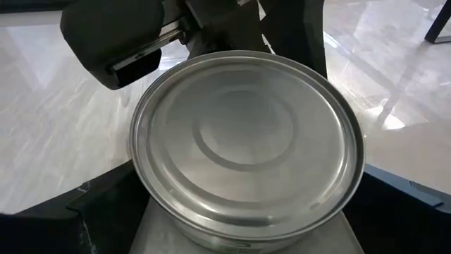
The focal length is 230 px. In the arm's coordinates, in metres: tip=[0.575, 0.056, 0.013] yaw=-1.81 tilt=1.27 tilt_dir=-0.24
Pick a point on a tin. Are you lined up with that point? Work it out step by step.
Tin: at (246, 142)
Where the gripper would land if lowered straight down: (247, 166)
Offset right in the picture ≈ -0.002 m
Offset up in the picture ≈ -0.008 m (measured in the arm's xy plane; from this camera angle, the point appears above the landing spot)
Picture right, in the arm's axes = (cos(yaw), sin(yaw)) = (cos(-1.81), sin(-1.81)) = (-0.237, -0.972)
Picture up, in the arm's axes = (-sin(yaw), cos(yaw)) = (0.972, -0.237)
Move = offset right * picture right + offset up * picture up = -0.002 * (-0.237, -0.972) + (-0.008) * (0.972, -0.237) = (-0.007, 0.004) m
Goal = tip + move = (0.575, 0.056) + (-0.007, 0.004) = (0.568, 0.060) m
Distance to move = sqrt((-0.007)^2 + 0.004^2) = 0.008 m
Lined up (within 0.02 m)? 0.008 < 0.02, so yes
